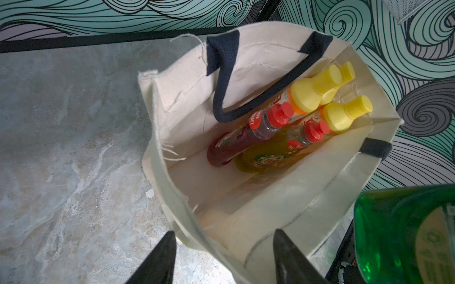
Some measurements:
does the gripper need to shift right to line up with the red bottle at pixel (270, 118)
Yes
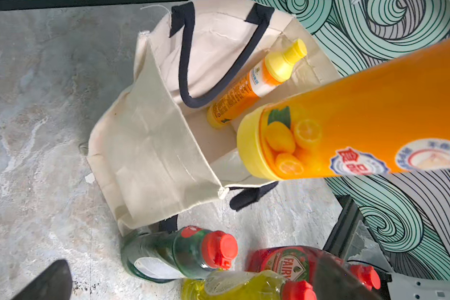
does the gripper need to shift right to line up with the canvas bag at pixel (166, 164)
No
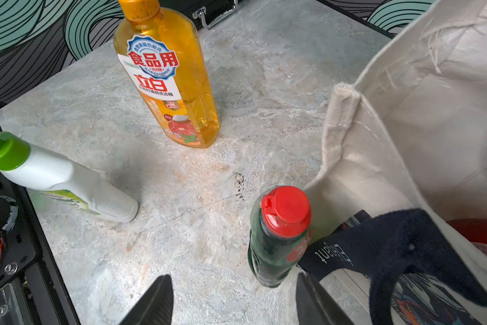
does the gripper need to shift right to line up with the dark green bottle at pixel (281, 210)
Yes
